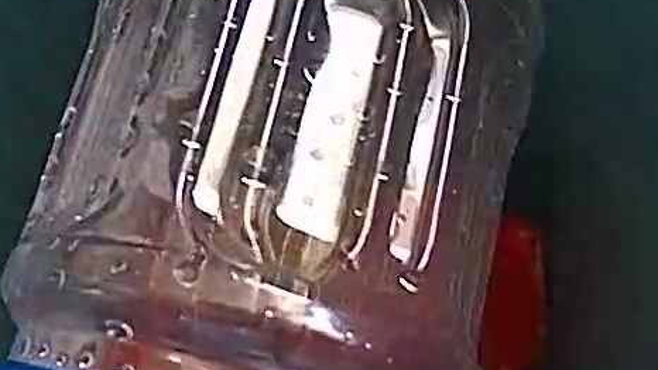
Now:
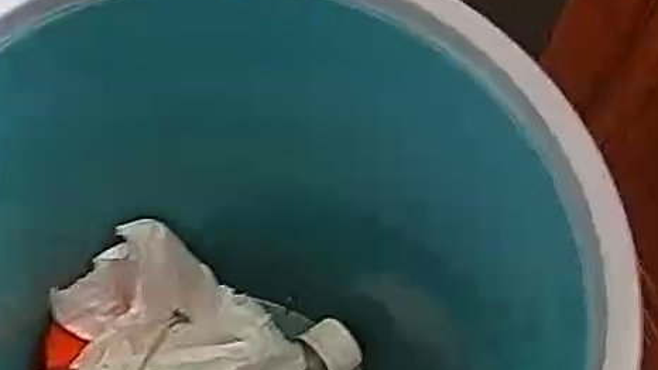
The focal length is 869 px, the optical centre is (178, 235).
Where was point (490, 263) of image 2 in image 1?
[600, 77]
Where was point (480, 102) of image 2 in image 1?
out of view
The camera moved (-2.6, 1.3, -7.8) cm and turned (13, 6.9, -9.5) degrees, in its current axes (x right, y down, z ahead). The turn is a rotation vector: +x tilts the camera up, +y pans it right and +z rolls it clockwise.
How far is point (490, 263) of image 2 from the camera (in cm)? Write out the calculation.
Same point in image 1: (600, 77)
Lens distortion: too large to triangulate
Estimated depth ≈ 28.6 cm
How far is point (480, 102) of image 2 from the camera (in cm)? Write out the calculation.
Same point in image 1: out of view, so can't triangulate
Estimated depth ≈ 25.7 cm
